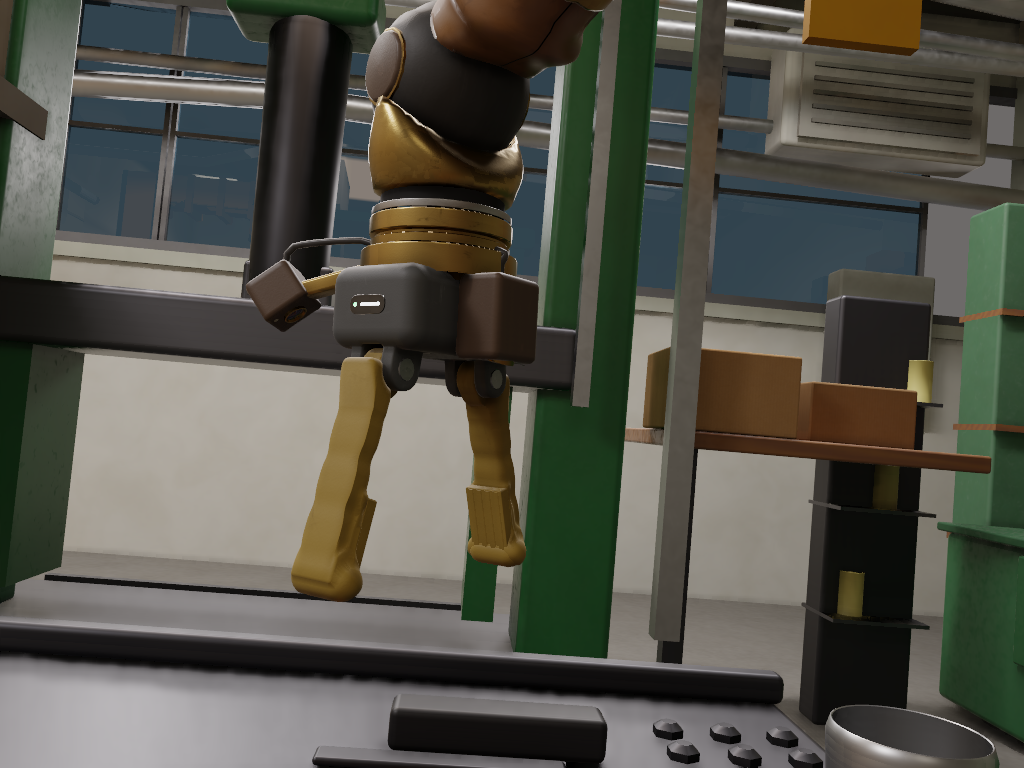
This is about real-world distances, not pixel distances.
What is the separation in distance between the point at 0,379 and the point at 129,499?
361.5 centimetres

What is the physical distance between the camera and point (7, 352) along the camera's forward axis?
2.66 m

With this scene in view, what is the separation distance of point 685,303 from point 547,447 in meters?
0.63

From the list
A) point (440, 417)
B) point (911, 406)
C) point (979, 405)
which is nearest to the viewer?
point (911, 406)

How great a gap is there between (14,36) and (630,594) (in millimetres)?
4941

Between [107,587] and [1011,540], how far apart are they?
141.24 inches

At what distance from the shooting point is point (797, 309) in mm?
6314

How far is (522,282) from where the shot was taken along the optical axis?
0.36 meters

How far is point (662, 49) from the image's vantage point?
6.34 m

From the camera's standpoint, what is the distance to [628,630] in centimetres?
499.2

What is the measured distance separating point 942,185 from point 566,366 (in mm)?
4655

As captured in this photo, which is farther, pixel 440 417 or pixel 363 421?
pixel 440 417

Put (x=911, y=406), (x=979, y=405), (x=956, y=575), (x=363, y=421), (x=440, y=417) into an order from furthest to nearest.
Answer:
(x=440, y=417), (x=979, y=405), (x=956, y=575), (x=911, y=406), (x=363, y=421)

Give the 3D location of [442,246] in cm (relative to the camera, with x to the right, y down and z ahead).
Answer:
(-2.8, -5.6, 35.1)

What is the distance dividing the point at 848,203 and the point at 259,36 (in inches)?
189.21

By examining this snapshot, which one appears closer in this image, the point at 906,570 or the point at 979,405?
the point at 906,570

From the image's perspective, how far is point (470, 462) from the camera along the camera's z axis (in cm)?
615.8

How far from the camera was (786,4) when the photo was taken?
254.17 inches

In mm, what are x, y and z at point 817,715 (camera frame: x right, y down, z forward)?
(1261, 1368, 3540)

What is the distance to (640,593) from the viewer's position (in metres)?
6.19

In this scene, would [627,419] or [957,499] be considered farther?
[627,419]

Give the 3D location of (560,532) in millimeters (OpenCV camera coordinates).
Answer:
(155, 474, 2739)

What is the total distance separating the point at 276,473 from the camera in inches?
239.00
